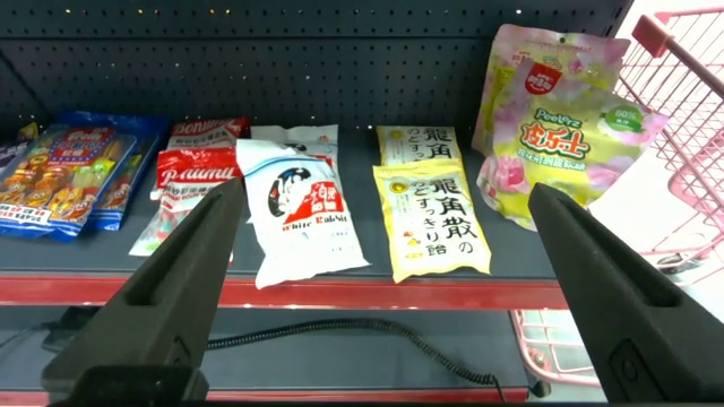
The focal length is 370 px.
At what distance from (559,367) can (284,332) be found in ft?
1.762

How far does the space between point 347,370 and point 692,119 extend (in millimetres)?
641

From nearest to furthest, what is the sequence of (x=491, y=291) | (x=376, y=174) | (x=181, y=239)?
1. (x=181, y=239)
2. (x=491, y=291)
3. (x=376, y=174)

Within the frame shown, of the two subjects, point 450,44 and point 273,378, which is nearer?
point 450,44

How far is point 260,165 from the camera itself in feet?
1.492

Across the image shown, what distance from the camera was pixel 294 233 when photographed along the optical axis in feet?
1.394

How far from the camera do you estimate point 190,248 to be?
0.094 meters

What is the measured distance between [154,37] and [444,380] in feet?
2.395

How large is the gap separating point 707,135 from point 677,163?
0.073m

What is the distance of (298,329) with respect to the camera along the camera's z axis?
0.748m

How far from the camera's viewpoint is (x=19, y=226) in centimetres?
44.3

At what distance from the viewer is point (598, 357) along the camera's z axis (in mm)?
92

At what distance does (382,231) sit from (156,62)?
39.2 centimetres

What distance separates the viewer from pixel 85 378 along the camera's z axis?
61 millimetres

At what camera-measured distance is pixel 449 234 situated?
1.475 ft

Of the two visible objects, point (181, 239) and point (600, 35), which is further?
point (600, 35)

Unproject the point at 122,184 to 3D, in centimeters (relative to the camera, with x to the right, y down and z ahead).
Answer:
(-32.2, -3.3, 49.5)

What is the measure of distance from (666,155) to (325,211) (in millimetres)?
413

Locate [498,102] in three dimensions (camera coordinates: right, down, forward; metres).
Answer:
(0.163, -0.128, 0.445)

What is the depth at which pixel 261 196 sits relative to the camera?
0.449 meters

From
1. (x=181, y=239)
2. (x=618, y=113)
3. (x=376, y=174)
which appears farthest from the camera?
(x=376, y=174)

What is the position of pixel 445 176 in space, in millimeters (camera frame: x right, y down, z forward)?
(114, -44, 513)

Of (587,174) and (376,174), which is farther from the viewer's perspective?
(376,174)
